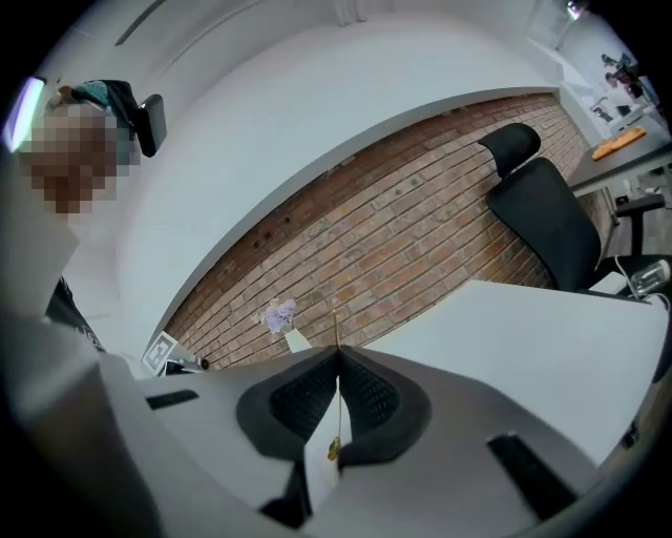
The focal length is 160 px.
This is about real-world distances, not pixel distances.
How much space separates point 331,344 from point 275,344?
284 millimetres

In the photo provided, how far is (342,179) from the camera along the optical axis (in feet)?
2.103

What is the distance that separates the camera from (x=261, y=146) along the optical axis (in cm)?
55.6

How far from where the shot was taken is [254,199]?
1.836ft

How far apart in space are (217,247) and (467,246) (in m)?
1.089

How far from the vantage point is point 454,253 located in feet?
1.822

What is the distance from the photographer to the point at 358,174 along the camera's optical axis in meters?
0.628

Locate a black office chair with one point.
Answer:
(541, 215)

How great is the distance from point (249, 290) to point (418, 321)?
0.775 metres

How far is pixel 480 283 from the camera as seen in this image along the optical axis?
0.463 m

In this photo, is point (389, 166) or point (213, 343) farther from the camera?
point (213, 343)

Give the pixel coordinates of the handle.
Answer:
(336,329)

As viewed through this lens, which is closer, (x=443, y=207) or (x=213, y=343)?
(x=443, y=207)

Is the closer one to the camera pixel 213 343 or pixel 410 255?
pixel 410 255

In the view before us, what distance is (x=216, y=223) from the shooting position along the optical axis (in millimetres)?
600

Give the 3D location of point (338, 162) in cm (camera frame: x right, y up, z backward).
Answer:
(0.3, 44.6, -59.1)

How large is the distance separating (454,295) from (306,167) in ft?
2.438

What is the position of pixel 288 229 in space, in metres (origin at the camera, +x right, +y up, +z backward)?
(-0.225, 0.179, -0.691)

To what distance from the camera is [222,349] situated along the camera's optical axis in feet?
2.574
